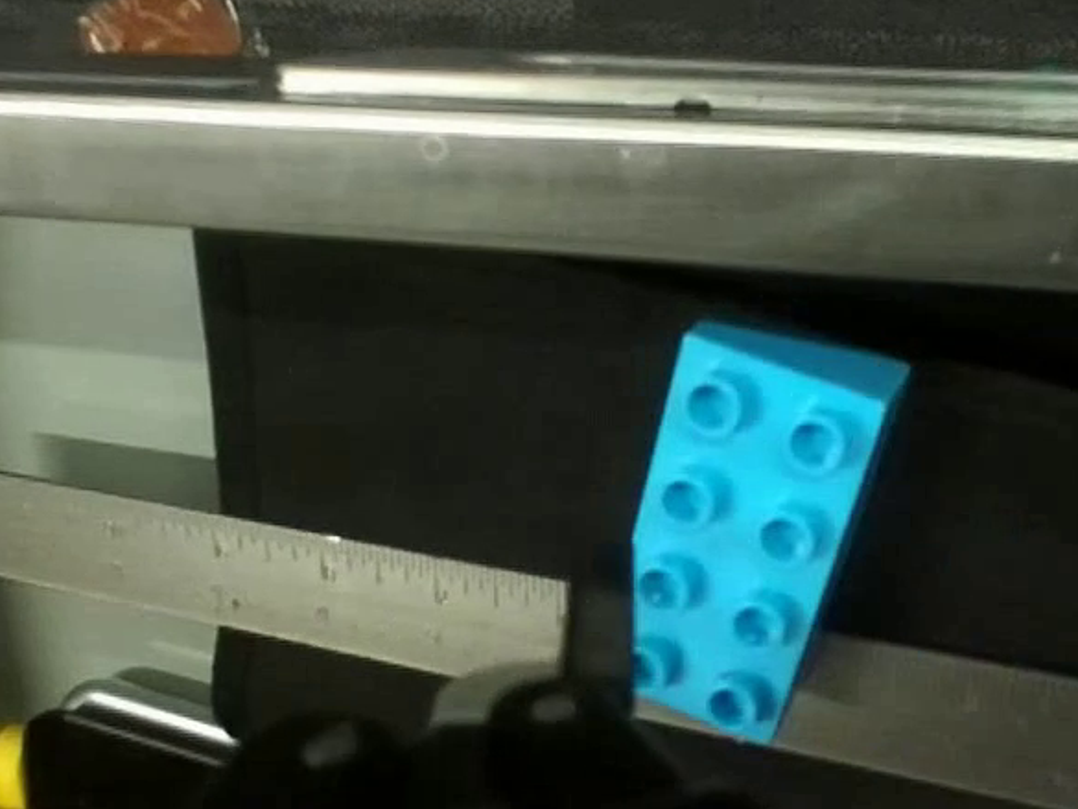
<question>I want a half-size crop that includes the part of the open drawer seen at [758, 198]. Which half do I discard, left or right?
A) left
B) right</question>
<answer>A) left</answer>
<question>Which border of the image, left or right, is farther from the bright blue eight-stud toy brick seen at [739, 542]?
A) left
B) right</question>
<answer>A) left</answer>
